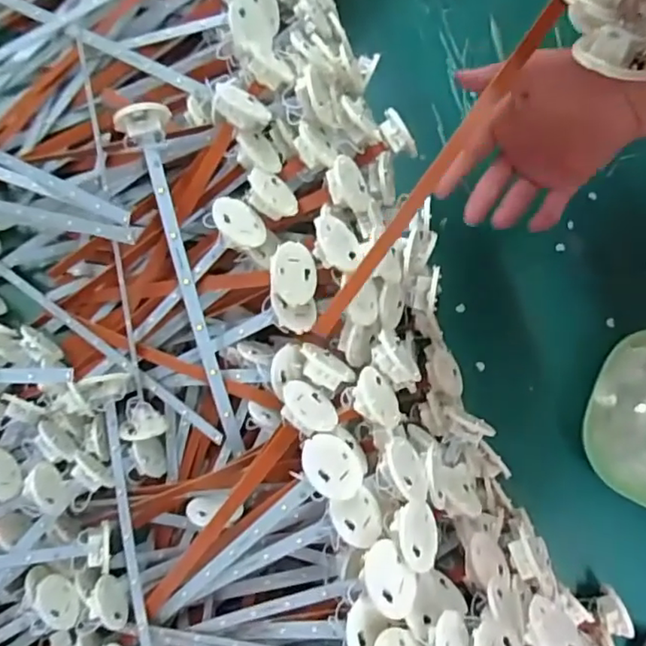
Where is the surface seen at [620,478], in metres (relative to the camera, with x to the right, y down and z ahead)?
(0.249, 0.130, 0.475)

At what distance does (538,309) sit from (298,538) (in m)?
0.301

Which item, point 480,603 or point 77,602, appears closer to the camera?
point 480,603

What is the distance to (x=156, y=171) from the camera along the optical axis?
1.327ft

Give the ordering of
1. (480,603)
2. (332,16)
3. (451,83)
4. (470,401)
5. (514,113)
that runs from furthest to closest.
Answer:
(451,83)
(470,401)
(332,16)
(514,113)
(480,603)

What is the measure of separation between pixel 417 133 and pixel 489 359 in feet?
0.733

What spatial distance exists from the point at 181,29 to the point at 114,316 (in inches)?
9.25

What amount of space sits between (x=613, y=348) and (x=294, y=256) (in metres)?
0.313

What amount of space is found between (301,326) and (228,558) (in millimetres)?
169

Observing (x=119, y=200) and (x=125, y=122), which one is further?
(x=119, y=200)

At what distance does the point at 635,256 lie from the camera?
517mm

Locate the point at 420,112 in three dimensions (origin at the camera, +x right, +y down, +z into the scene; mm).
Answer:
(94, -203, 543)

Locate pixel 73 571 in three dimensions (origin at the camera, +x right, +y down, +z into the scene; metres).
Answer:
(-0.197, 0.197, 0.462)

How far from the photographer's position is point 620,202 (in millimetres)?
514

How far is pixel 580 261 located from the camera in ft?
1.707

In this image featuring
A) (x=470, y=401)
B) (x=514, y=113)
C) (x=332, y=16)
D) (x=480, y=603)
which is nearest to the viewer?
(x=480, y=603)

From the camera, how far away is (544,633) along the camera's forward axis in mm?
319

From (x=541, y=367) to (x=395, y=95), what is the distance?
290 mm

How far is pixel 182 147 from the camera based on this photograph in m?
0.412

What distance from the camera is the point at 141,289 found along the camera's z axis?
0.448m

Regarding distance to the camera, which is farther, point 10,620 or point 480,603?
point 10,620

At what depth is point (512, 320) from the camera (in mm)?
515

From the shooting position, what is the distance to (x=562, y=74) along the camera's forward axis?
38.7 centimetres
